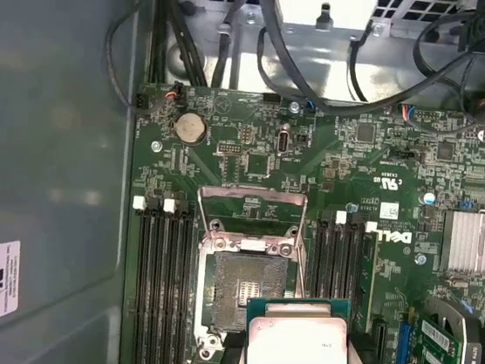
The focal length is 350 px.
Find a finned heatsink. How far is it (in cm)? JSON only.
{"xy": [477, 239], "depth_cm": 23.9}
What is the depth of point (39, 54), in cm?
14.8
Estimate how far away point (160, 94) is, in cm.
24.4
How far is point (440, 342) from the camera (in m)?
0.199
